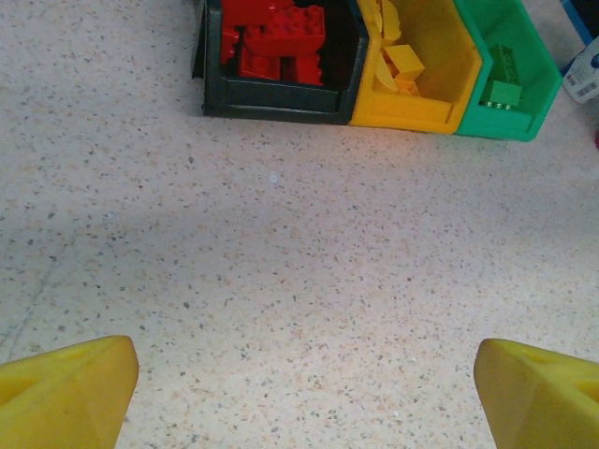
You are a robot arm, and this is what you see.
* **distance camera to the worktop @ (299, 263):** 26.8 centimetres.
* **the spot at (447, 350) distance from the worktop @ (299, 263):** 14.0 centimetres.
* **the spot at (475, 22) distance from viewpoint:** 42.1 centimetres.
* **closer to camera (the spot at (447, 350) vs the spot at (138, 218)):** The spot at (138, 218).
* **the spot at (443, 238) distance from lens:** 33.3 centimetres.
* **the spot at (579, 247) camera distance:** 41.1 centimetres.
* **the spot at (249, 71) z-depth:** 29.1 centimetres.
* **the spot at (138, 218) → the spot at (579, 247) length:** 46.0 centimetres.
